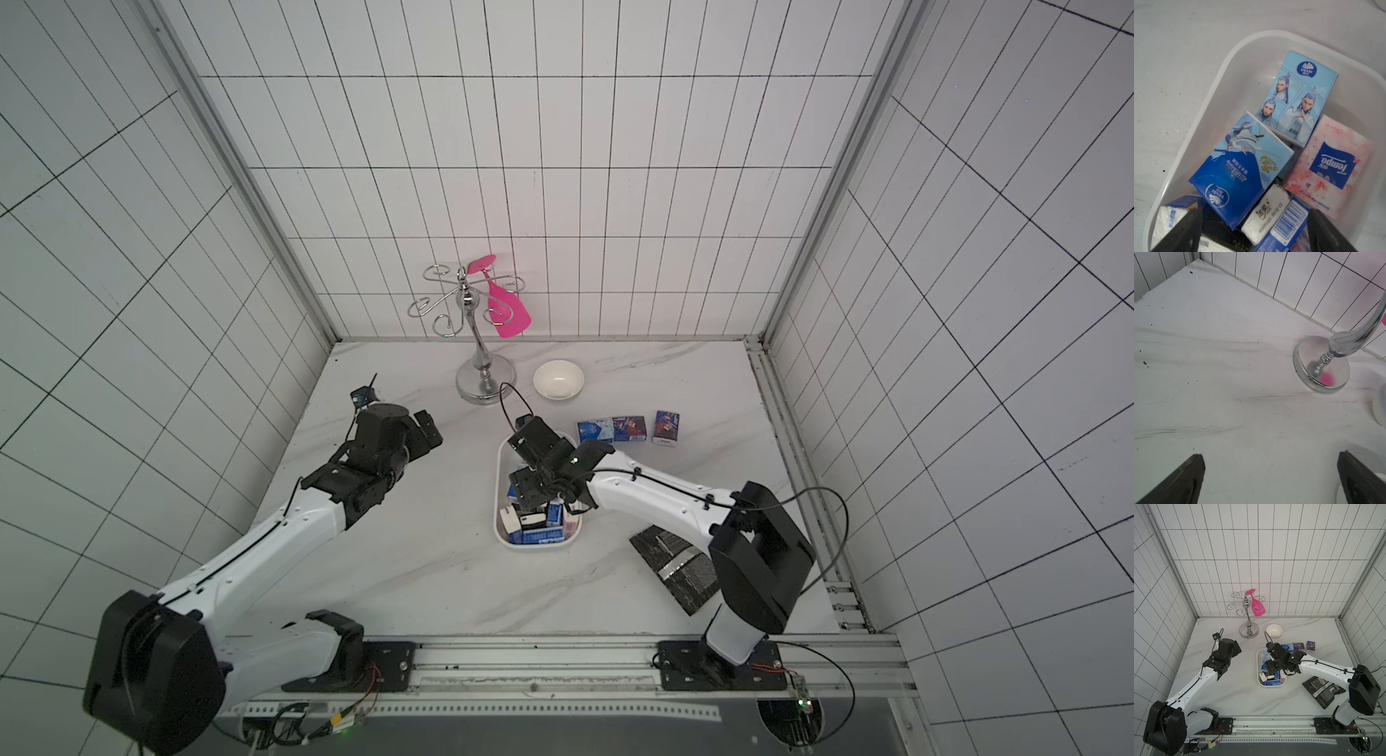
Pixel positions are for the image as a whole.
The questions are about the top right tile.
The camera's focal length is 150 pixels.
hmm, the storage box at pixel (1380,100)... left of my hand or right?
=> I'd say right.
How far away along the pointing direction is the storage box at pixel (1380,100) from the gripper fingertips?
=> About 69 millimetres, forward only.
